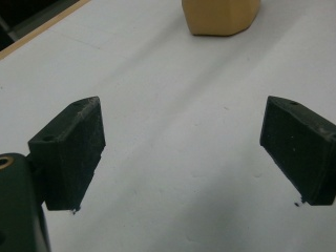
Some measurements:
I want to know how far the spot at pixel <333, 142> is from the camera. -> The depth is 7.0 centimeters.
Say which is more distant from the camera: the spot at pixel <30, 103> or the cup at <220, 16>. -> The spot at pixel <30, 103> is further away.
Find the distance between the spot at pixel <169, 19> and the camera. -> Somewhere near 27.6 centimeters.
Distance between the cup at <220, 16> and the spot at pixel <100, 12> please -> Around 22.2 centimeters.
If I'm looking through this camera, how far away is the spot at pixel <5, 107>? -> The spot at pixel <5, 107> sits about 25.0 centimeters away.
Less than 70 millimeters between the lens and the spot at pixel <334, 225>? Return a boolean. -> false
